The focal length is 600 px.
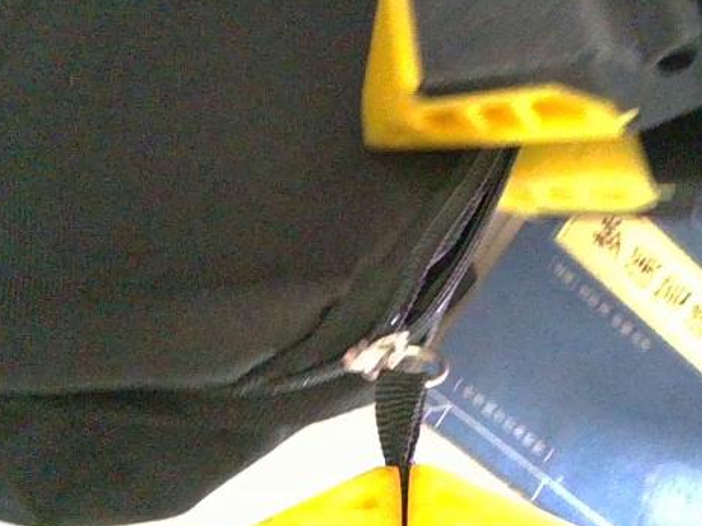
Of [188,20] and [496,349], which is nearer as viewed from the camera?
[188,20]

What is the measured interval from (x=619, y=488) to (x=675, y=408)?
0.135 feet

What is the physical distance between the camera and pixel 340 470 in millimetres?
211

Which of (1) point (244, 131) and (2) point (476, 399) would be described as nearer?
(1) point (244, 131)

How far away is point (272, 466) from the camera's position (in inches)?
8.09

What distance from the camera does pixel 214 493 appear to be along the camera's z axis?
0.199m

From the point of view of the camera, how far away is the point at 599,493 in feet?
0.747

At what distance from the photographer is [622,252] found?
0.232 meters

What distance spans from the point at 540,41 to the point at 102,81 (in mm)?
116

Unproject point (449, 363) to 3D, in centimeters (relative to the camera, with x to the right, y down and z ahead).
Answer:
(3.7, 3.7, 21.8)

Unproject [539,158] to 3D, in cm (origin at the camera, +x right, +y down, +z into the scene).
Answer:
(4.5, -2.5, 14.0)

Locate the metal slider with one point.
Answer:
(393, 358)

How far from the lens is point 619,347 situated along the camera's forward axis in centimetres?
23.2

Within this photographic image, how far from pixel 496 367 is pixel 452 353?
19 mm

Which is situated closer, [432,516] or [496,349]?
[432,516]

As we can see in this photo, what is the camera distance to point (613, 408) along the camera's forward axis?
23.0 cm

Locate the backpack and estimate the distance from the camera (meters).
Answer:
[140,219], 0.153 meters

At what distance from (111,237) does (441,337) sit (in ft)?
0.390

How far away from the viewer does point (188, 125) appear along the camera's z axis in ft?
0.506
